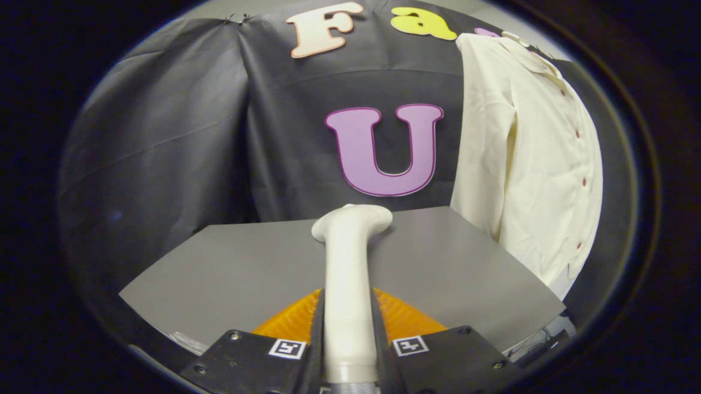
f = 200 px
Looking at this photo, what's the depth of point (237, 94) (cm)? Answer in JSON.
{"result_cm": 40.6}
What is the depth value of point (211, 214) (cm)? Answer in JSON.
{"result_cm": 38.1}
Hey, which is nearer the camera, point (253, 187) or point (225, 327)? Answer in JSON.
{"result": "point (225, 327)"}
